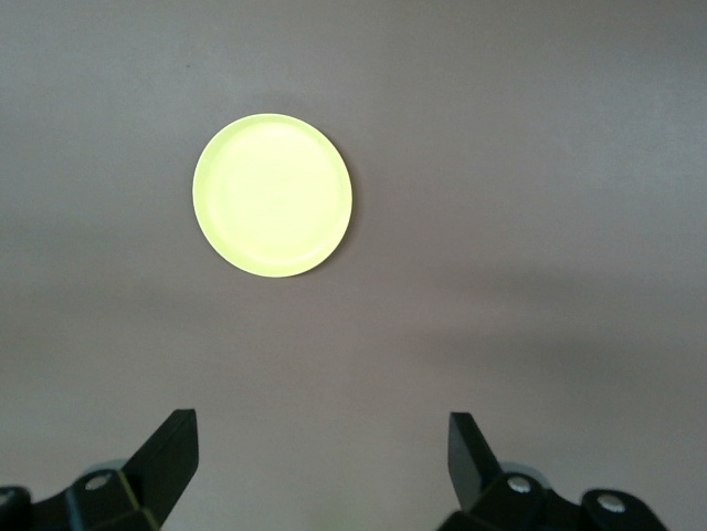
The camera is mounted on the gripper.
For a straight-on approach to the yellow plate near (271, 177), shift the end effector 0.08 m to the left and 0.12 m up.
Along the gripper's pointing direction, the yellow plate lies ahead of the fingertips by 0.35 m.
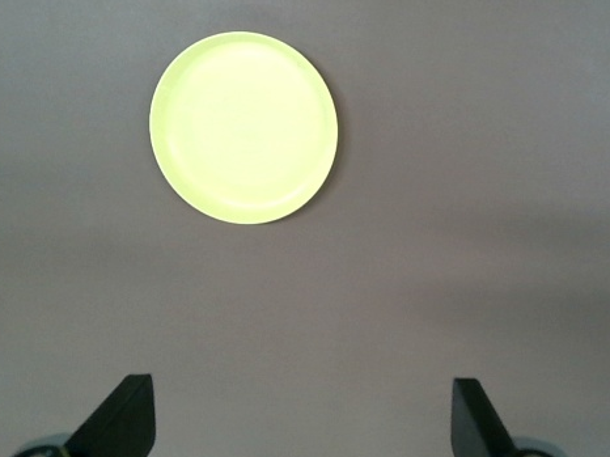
For a straight-on approach to the yellow plate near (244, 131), shift the end effector 0.08 m to the left and 0.09 m up.
Along the gripper's pointing direction, the yellow plate lies ahead of the fingertips by 0.36 m.
